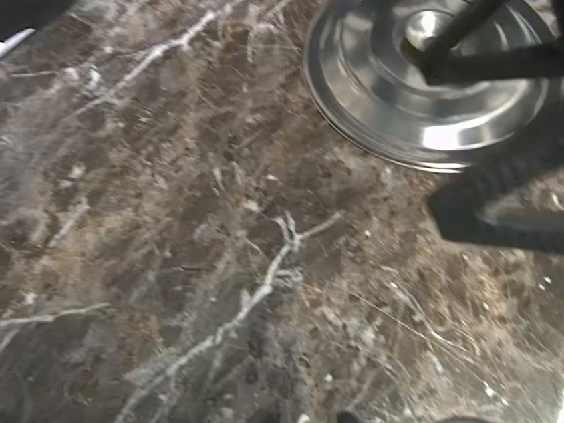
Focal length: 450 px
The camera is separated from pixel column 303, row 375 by 32.5 cm.
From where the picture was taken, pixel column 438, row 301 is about 33.9 cm away.
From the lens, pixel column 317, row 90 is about 43.5 cm away.
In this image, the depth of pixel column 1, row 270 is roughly 38.0 cm.
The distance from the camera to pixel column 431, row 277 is 34.7 cm.
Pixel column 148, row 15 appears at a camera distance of 50.6 cm.
